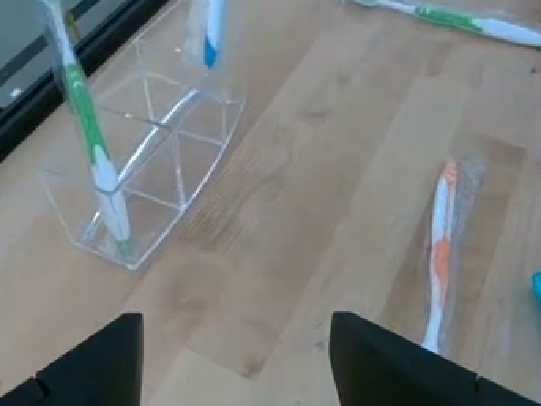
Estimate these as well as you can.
what's the real distance the spot at pixel <40, 280> to the green toothbrush at <81, 109>
Roughly is fine. -> 4 inches.
If you stretched a string from the spot at pixel <480, 179> straight to the spot at pixel <320, 300>, how long would it be? Roughly is fine. -> 6 inches.
Quick one: the green toothbrush at <81, 109> or the spot at pixel <439, 37>, which is farther out from the camera? -> The spot at pixel <439, 37>.
If you stretched a string from the spot at pixel <439, 37> straight to the spot at pixel <289, 89>, how long would it be? Roughly is fine. -> 6 inches.
In this photo, does the spot at pixel <320, 300> lie less than 20 inches from the point the shot was taken from? -> Yes.
